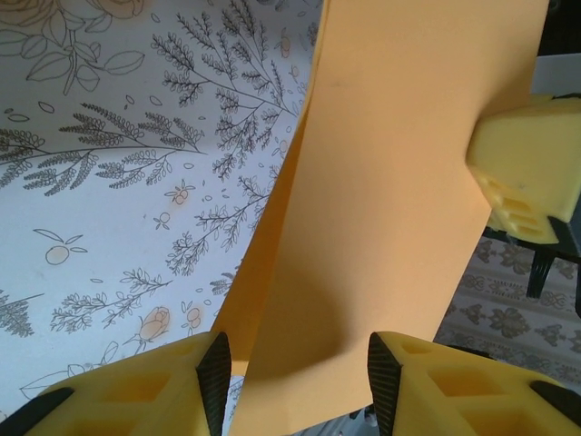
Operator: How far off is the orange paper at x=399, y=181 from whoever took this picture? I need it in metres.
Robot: 0.094
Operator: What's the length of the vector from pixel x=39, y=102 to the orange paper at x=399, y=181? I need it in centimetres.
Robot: 13.3
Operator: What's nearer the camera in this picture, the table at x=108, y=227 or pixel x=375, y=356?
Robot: pixel x=375, y=356
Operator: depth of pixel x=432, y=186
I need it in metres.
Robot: 0.104
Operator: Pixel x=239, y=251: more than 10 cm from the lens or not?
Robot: yes
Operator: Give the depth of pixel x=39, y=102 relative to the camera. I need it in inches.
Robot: 5.1
